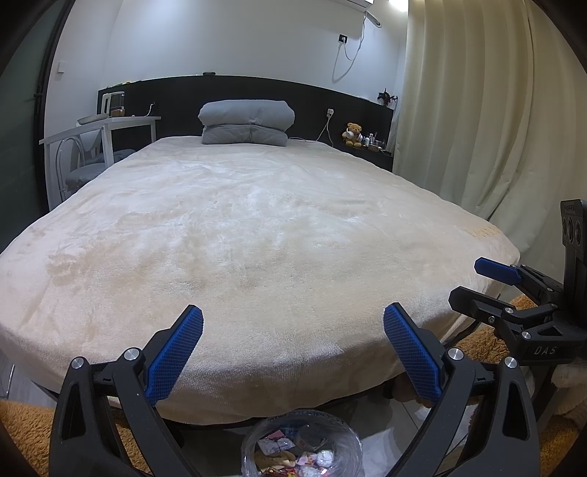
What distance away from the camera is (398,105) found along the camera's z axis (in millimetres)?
1994

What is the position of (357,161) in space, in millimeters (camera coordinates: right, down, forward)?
(359, -472, 1193)

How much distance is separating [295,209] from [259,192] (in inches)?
4.15

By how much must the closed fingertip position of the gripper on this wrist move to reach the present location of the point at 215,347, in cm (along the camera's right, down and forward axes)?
(-7.6, 6.4, 6.3)

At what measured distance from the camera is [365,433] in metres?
0.447

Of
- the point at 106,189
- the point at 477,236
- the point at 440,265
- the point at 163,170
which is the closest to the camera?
the point at 440,265

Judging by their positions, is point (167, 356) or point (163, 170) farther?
point (163, 170)

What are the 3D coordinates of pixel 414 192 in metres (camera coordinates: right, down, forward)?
(0.469, -0.206, 0.785)

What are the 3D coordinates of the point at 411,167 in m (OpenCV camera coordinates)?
(1.083, -0.721, 1.810)

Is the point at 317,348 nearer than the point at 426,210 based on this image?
Yes

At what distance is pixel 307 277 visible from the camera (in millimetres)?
288

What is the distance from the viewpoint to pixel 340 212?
470mm

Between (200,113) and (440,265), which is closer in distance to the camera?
(440,265)

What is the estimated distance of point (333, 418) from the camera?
0.376m

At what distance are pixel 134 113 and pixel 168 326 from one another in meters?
2.148

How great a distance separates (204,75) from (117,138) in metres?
0.964

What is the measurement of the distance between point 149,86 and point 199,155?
53.56 inches

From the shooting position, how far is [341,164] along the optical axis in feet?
3.365

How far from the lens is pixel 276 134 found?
1.493 meters

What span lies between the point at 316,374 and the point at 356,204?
0.404 m

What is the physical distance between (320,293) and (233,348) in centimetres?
12.4

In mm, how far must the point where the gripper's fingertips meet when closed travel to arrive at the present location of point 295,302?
128

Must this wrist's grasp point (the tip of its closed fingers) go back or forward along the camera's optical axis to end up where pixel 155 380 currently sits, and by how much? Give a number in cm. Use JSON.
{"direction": "back", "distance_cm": 7.2}

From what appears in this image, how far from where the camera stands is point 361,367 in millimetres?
260

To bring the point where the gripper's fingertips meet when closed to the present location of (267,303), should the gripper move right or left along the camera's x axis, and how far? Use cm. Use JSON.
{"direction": "left", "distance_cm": 3.0}

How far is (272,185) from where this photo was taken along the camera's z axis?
0.544 m

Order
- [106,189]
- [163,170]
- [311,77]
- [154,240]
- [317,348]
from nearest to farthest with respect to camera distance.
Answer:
[317,348] < [154,240] < [106,189] < [163,170] < [311,77]
